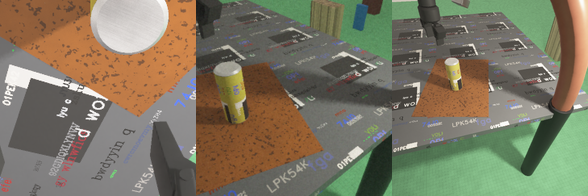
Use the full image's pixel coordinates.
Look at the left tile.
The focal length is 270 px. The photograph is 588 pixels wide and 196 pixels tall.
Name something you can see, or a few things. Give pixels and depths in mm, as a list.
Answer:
- can (125, 5): 167 mm

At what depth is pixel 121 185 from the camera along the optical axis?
517 mm

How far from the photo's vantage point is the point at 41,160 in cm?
46.5

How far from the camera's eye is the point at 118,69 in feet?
1.172

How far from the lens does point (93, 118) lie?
1.348 ft

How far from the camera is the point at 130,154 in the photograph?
18.27 inches
